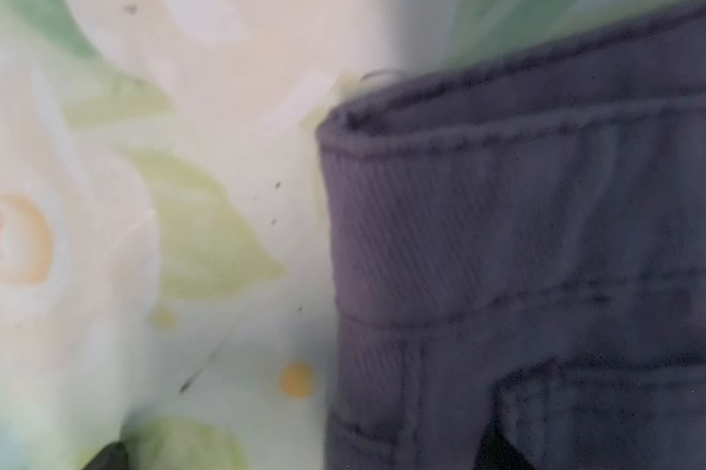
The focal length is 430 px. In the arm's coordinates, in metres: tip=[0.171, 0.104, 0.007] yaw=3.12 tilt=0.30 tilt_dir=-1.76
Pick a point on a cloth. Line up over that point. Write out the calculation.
Cloth: at (633, 216)
Going straight down, the gripper lands at: (307, 436)
Offset right in the image ≈ 0.062 m
Offset up in the image ≈ 0.047 m
Image right, in the arm's axes = (cos(yaw), sin(yaw)) = (cos(3.12), sin(3.12)) = (-1.000, 0.022)
Image up, in the arm's axes = (-sin(yaw), cos(yaw)) = (-0.022, -1.000)
Move = offset right × image right + offset up × image up = 0.062 × (-1.000, 0.022) + 0.047 × (-0.022, -1.000) = (-0.063, -0.046) m
Goal = tip + move = (0.171, 0.104) + (-0.063, -0.046) = (0.108, 0.058) m
Length of the move = √((-0.063)² + (-0.046)²) = 0.078 m
Lined up before the move (within 0.02 m)? 0.078 ≥ 0.02, so no
